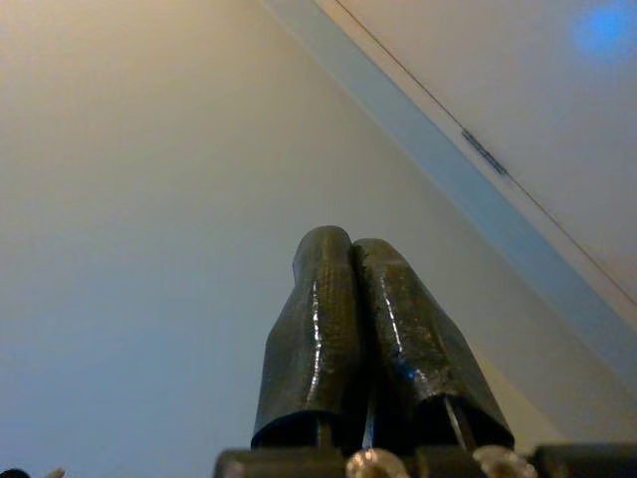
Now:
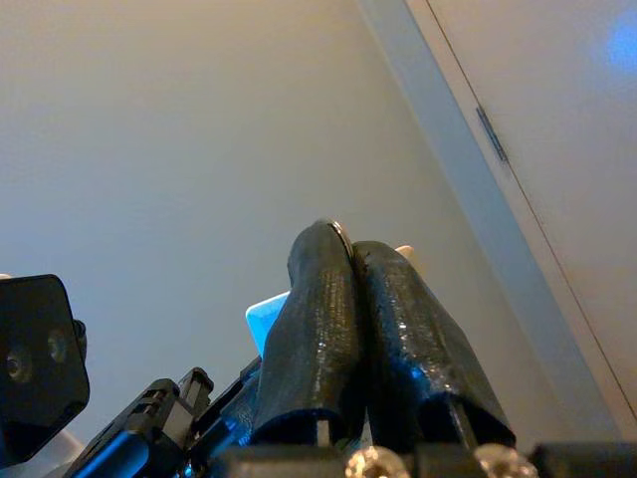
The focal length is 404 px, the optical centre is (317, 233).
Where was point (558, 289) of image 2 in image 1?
[600, 286]
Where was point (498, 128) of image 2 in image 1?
[487, 145]
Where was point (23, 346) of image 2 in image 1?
moved
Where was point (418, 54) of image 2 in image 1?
[392, 98]
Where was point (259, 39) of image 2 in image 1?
[241, 126]
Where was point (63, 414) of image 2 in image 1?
moved
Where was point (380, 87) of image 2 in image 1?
[364, 137]
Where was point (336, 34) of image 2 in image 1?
[311, 101]
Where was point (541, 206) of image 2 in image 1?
[554, 208]
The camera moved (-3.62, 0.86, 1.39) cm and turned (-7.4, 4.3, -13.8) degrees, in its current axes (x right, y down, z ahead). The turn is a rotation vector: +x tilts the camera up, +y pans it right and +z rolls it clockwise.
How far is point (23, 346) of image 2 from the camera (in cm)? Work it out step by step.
In image 1: it moved, so can't triangulate
Depth by eye ~ 12.3 cm
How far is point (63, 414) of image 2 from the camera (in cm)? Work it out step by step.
In image 1: it moved, so can't triangulate
Depth by eye ~ 12.7 cm
